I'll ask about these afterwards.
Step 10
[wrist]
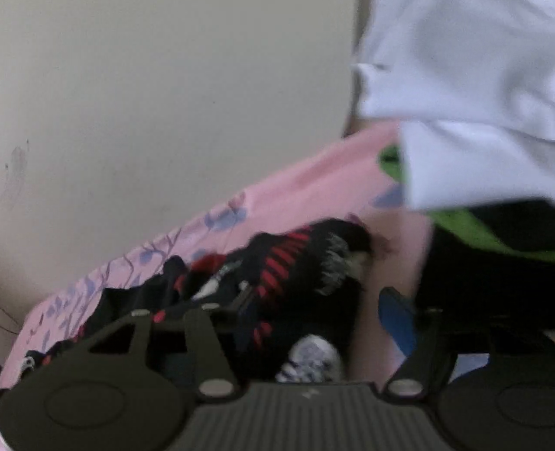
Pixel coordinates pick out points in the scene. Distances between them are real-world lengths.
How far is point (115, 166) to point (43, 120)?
about 11.3 centimeters
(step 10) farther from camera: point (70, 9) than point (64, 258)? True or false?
false
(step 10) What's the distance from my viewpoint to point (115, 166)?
about 34.6 centimeters
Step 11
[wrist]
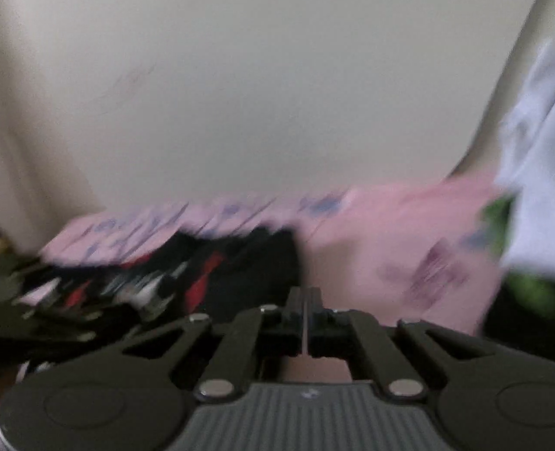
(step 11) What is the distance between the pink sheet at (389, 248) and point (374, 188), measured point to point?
about 11.1 centimeters
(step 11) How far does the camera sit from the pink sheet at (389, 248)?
about 29.9 centimeters
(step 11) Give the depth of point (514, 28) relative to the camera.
about 21.3 centimeters
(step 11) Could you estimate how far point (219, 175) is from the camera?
about 48.2 centimeters
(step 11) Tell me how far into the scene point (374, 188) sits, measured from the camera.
about 38.5 centimeters
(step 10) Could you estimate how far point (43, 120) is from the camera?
about 29.4 centimeters
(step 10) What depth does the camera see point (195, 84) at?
about 28.4 centimeters
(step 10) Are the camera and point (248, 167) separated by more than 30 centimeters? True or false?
true
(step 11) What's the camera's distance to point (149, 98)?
about 42.4 centimeters
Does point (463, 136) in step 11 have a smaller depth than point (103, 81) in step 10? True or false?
false
